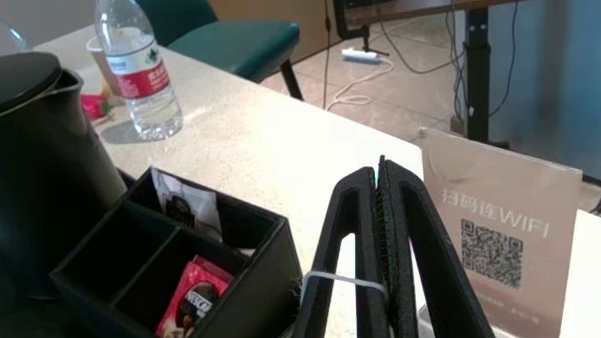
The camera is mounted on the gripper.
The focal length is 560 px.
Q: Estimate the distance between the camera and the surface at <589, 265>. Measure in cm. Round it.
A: 43
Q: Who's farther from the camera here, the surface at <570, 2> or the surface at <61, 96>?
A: surface at <570, 2>
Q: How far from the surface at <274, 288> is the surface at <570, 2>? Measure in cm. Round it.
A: 135
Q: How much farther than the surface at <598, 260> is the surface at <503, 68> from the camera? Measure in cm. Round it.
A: 126
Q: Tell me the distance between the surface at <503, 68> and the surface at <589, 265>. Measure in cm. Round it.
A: 137
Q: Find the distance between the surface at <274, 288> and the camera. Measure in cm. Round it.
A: 41
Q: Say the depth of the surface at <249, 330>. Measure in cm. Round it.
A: 40
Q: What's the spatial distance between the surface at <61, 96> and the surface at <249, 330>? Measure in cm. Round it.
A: 25
